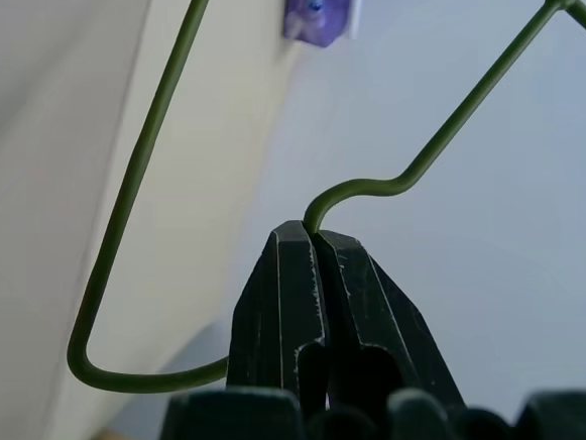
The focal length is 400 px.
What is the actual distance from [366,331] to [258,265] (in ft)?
0.086

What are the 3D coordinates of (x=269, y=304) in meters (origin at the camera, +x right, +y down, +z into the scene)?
(-0.004, 0.014, 0.066)

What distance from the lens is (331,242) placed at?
0.264 feet

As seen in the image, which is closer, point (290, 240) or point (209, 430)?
point (209, 430)

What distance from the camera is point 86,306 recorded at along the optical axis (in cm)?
9.3

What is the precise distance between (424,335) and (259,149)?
564mm

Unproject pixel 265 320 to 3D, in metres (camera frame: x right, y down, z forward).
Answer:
(-0.004, 0.016, 0.064)

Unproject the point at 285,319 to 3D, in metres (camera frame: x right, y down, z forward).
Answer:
(-0.001, 0.015, 0.062)

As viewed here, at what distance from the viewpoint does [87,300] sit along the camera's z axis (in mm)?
93

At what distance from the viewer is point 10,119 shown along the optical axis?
195 mm

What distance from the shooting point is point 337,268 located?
73 mm

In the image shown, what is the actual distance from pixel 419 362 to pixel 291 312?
2.0 centimetres

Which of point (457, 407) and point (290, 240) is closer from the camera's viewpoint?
point (457, 407)

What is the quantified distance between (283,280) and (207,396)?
0.025 metres

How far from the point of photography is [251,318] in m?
0.066

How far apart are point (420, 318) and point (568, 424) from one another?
0.024 metres

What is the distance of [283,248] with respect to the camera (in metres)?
0.077

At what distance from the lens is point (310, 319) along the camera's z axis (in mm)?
63

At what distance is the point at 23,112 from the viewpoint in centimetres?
20.1
